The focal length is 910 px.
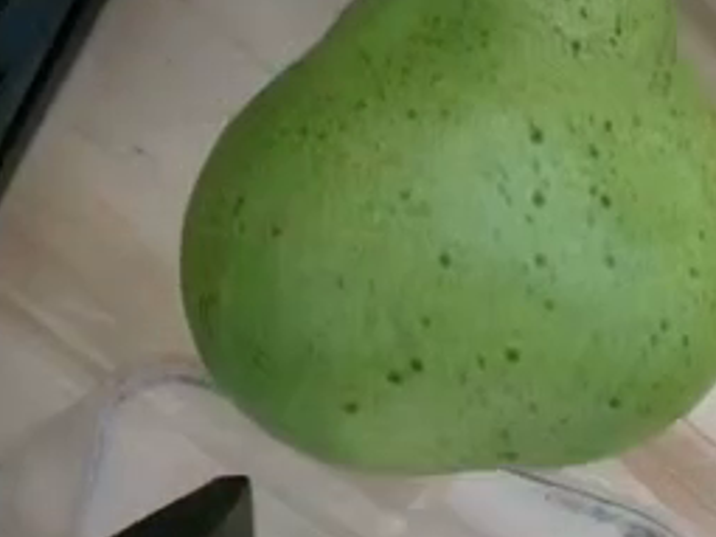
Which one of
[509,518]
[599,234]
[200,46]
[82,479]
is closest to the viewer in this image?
[599,234]

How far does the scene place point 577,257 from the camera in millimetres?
106

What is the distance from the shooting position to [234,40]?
0.178m

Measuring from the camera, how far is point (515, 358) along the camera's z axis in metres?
0.108

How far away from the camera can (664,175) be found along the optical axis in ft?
0.360

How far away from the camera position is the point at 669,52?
4.77 inches

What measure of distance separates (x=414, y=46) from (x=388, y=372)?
4.1cm

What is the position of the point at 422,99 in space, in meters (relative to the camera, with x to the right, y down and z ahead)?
(0.008, -0.020, 0.112)

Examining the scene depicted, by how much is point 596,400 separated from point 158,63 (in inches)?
4.50

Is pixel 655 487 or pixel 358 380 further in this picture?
pixel 655 487

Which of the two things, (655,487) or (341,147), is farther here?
(655,487)

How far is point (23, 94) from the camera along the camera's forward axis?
17.7 cm

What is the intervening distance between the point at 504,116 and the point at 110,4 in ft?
0.336

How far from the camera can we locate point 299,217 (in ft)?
0.373

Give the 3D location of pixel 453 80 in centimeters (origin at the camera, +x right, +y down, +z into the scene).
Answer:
(1.2, -2.3, 11.3)

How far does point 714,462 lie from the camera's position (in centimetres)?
18.4

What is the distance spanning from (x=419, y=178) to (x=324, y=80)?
0.070ft

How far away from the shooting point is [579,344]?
10.8 centimetres

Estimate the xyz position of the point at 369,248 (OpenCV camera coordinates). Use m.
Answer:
(0.002, -0.002, 0.109)

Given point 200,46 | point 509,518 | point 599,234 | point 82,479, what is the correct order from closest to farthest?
point 599,234 → point 200,46 → point 509,518 → point 82,479

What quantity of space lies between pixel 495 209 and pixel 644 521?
0.385 feet

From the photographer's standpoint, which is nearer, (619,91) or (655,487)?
(619,91)

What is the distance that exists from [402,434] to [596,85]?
4.9cm
